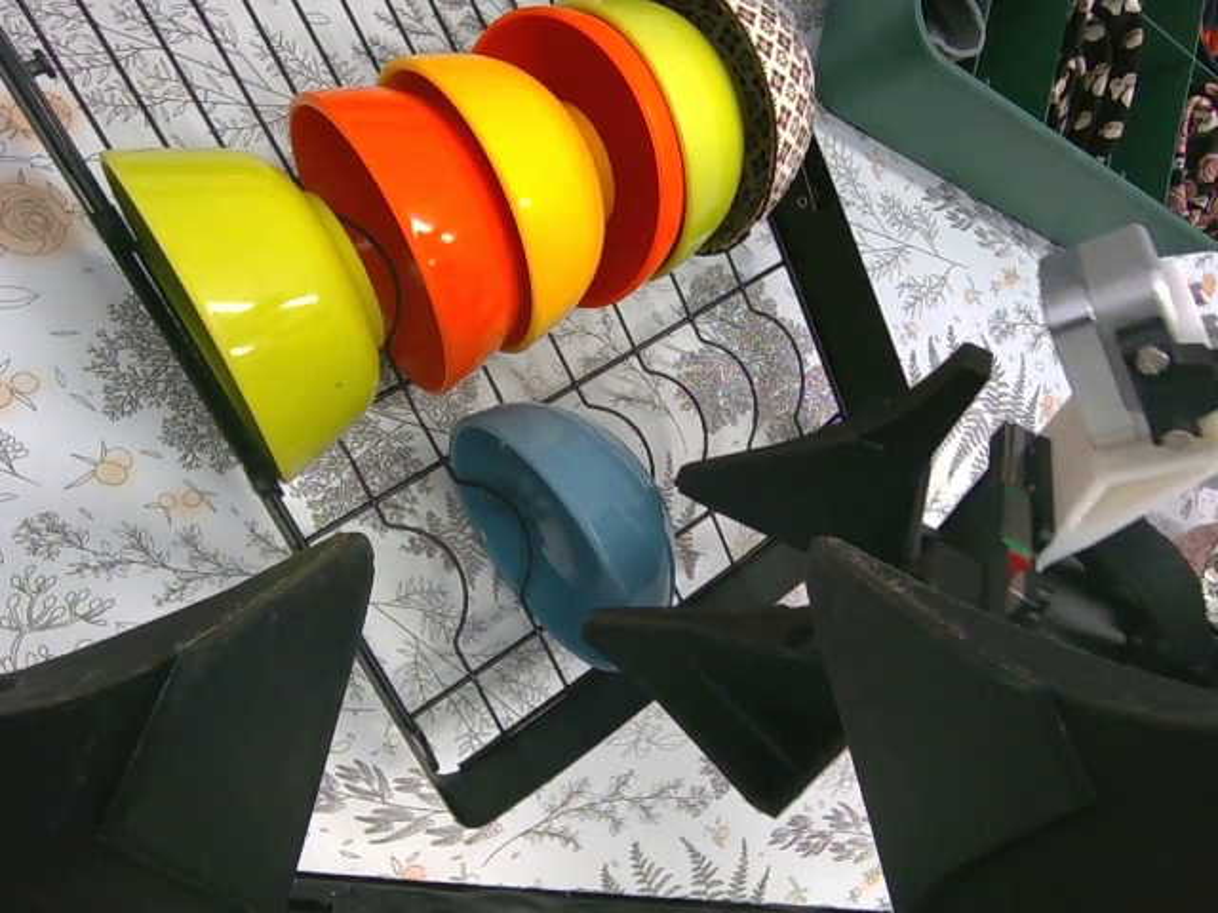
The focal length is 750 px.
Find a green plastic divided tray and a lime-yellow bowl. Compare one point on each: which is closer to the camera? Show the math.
Green plastic divided tray: pixel (965, 118), depth ≈ 39.2 cm
Lime-yellow bowl: pixel (255, 265), depth ≈ 20.6 cm
Depths: 20.6 < 39.2
Closer: lime-yellow bowl
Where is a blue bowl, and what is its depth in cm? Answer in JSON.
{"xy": [590, 512], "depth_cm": 25.2}
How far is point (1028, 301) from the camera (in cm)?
50.7
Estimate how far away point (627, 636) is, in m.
0.228
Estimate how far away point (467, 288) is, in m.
0.234
